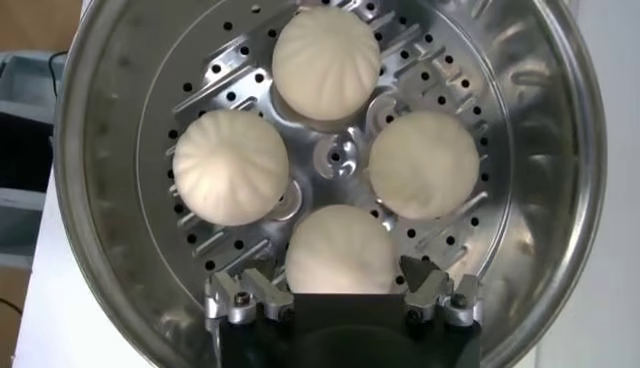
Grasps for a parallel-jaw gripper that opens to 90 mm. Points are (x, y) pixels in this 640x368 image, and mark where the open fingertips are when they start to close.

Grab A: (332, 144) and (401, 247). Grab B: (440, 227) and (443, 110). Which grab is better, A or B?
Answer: B

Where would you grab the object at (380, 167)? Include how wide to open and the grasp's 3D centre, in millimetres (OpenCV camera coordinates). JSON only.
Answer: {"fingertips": [[403, 105], [432, 229]], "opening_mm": 90, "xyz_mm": [67, -13, 232]}

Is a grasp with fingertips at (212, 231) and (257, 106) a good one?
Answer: Yes

